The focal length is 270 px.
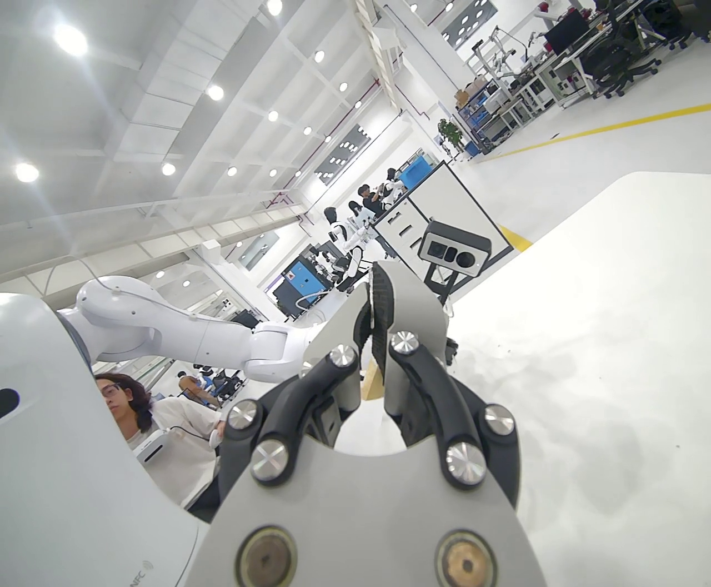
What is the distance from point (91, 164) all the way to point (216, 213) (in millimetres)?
2535

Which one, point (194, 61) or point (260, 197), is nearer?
point (194, 61)

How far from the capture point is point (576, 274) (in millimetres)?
374

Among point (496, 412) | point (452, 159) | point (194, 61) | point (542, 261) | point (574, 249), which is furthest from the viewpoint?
point (452, 159)

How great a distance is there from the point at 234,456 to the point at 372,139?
676.4 centimetres

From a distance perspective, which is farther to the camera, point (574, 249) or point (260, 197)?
point (260, 197)

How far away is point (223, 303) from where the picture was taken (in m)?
5.579

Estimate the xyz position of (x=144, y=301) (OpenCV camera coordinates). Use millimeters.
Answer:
(-397, 44, 474)

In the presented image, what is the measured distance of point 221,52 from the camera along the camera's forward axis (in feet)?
9.628

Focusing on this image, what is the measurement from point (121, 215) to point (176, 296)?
80.41 inches

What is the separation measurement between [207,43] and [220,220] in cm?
340.4

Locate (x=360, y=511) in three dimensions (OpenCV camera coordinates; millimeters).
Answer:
(1, 50, 54)

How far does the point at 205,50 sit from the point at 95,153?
5.484ft

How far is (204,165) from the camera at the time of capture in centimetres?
420.5

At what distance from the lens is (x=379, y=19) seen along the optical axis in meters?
4.549

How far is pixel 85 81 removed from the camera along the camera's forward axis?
2.191m

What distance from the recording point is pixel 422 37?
4711mm

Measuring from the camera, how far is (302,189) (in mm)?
6294

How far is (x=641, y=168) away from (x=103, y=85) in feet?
15.097

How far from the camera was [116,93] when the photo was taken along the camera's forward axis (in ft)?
8.172

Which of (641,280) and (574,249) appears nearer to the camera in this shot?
(641,280)

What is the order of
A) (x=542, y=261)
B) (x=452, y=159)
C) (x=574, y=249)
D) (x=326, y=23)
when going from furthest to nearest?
1. (x=452, y=159)
2. (x=326, y=23)
3. (x=542, y=261)
4. (x=574, y=249)

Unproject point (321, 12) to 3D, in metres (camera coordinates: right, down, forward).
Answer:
(-0.523, -3.889, 3.667)
